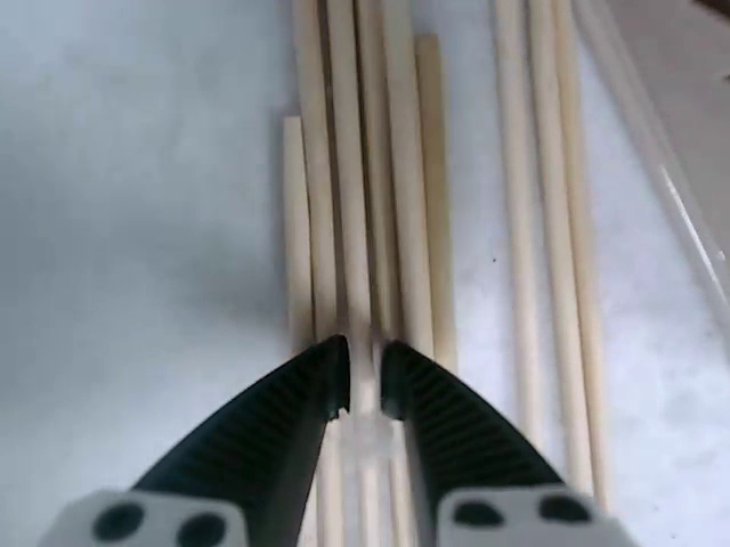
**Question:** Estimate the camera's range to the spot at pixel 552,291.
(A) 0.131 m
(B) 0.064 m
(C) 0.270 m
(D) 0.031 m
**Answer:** A

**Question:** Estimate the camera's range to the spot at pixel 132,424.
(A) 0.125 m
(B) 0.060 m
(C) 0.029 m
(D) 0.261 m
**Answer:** A

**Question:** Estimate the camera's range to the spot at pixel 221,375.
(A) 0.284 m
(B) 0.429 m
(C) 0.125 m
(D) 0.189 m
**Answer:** C

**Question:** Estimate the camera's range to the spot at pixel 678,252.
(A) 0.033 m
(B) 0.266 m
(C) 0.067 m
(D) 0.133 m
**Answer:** D

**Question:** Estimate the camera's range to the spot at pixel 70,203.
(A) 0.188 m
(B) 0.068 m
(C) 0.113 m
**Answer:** C

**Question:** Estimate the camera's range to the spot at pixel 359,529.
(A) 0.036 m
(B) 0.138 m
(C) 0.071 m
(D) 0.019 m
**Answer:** B

